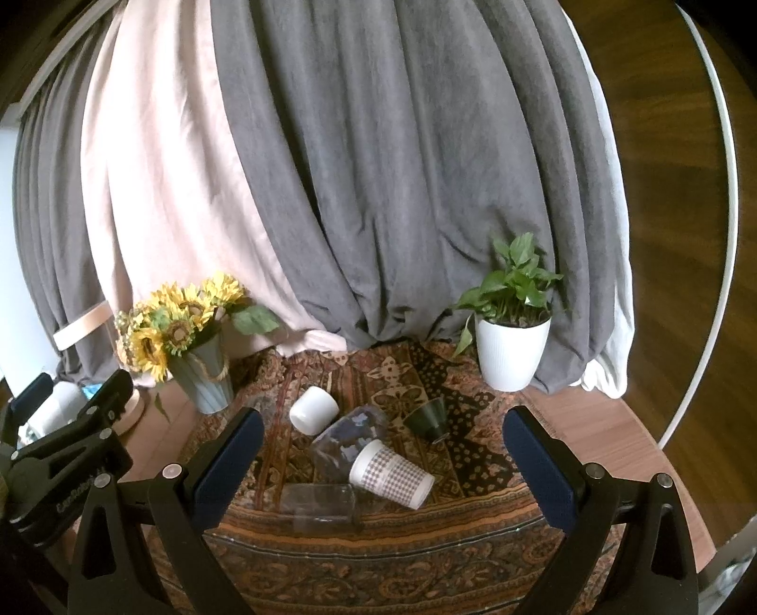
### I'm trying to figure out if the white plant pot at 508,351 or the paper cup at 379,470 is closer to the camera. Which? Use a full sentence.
Of the paper cup at 379,470 and the white plant pot at 508,351, the one nearer the lens is the paper cup.

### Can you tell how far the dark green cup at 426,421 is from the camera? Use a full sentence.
From the viewpoint of this photo, the dark green cup at 426,421 is 40.8 centimeters away.

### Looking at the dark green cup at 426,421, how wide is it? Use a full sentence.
Edge to edge, the dark green cup at 426,421 spans 5.7 centimeters.

